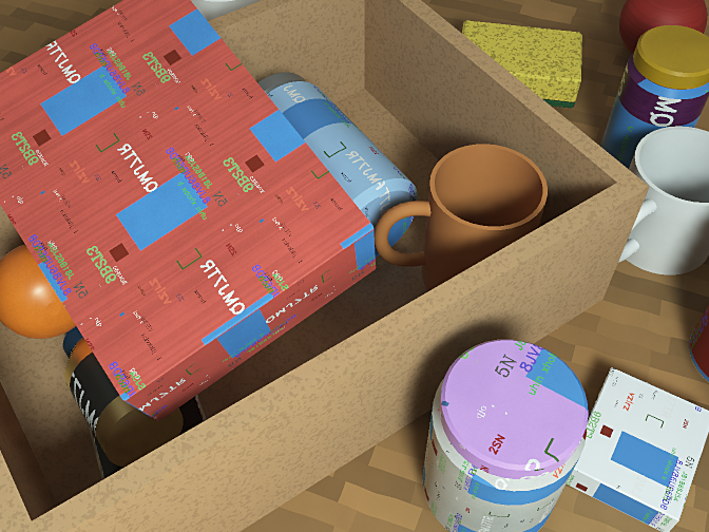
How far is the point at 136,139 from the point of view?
0.447 m

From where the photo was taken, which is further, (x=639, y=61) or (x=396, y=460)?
(x=639, y=61)

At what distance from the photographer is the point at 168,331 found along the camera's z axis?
40.8 centimetres

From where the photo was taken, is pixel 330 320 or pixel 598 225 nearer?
pixel 598 225

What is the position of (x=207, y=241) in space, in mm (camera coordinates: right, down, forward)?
(-78, -13, 424)

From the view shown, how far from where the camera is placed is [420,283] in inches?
23.30

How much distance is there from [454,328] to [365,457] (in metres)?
0.111

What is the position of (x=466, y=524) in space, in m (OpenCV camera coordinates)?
(0.063, 0.145, 0.453)

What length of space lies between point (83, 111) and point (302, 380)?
19.8 centimetres

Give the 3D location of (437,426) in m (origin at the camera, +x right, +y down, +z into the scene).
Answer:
(0.043, 0.084, 0.422)

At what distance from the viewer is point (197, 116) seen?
451 millimetres

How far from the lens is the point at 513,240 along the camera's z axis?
0.512 m

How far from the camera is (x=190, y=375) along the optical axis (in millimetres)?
426

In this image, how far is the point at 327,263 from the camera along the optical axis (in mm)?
421

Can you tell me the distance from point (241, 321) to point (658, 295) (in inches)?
13.06

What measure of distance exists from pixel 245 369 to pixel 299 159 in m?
0.175

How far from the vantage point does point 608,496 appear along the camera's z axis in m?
0.484

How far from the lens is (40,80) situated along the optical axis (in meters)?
0.463

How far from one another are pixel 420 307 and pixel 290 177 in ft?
0.326

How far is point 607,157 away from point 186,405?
0.312 meters
